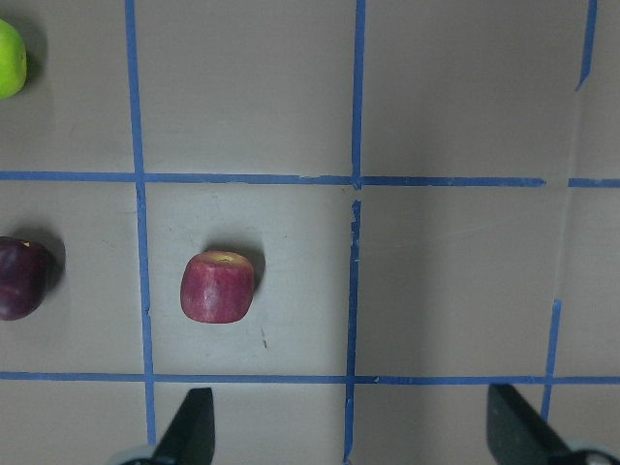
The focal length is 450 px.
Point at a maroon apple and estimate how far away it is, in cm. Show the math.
Position in the image: (19, 278)
Endpoints: (26, 240), (26, 315)
Size in pixels = 315 − 240 = 75 px
Actual size ≈ 8.0 cm
Distance from the camera = focal length × actual size ÷ size in pixels = 450 × 8.0 ÷ 75 = 48.0 cm
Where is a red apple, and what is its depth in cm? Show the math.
Position in the image: (219, 287)
Endpoints: (181, 284), (254, 290)
Size in pixels = √((254 − 181)² + (290 − 284)²) = 73 px
Actual size ≈ 7.3 cm
Distance from the camera = focal length × actual size ÷ size in pixels = 450 × 7.3 ÷ 73 = 45.0 cm
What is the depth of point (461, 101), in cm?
48.1
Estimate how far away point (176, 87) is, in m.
0.474
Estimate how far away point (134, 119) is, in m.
0.481
